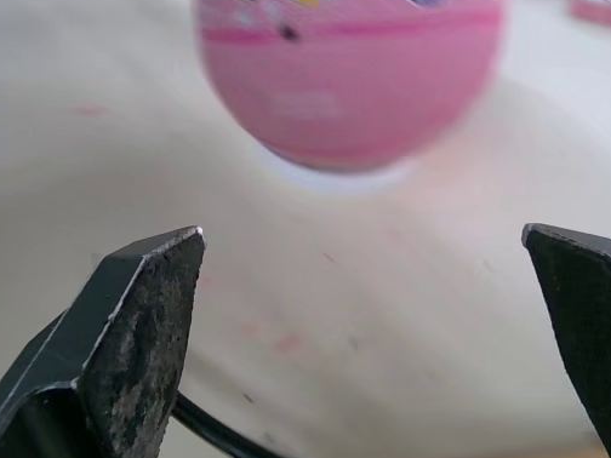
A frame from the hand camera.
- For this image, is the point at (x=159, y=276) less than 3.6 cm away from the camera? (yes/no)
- No
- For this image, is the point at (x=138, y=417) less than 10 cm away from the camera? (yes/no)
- Yes
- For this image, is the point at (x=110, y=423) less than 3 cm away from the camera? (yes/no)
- No
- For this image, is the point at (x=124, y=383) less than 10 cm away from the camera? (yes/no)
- Yes
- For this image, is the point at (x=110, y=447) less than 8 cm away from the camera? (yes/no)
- Yes
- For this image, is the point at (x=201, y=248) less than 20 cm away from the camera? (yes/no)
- Yes
